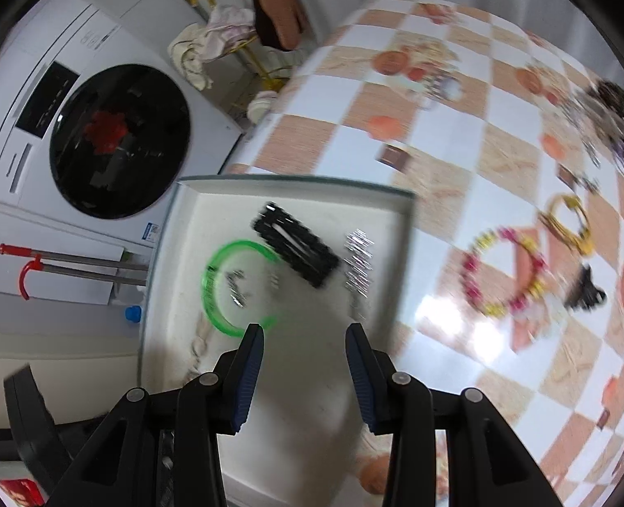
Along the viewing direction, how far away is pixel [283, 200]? roughly 20.4 centimeters
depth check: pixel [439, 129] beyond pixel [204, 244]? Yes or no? no
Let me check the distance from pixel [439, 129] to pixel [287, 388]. roughly 24.7 centimeters
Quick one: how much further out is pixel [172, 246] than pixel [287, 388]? roughly 4.6 centimeters
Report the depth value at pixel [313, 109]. roughly 22.0 centimeters
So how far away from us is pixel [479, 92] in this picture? roughly 17.2 centimeters
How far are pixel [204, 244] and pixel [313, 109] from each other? roughly 16.8 centimeters
